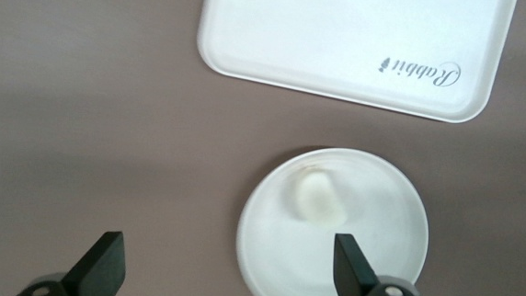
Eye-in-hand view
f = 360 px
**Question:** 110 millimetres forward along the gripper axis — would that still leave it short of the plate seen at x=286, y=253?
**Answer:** Yes.

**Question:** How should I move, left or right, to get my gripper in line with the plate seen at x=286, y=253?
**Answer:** Right.

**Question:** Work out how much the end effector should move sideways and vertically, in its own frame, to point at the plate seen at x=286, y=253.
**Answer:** Right: 49 millimetres, then down: 105 millimetres.

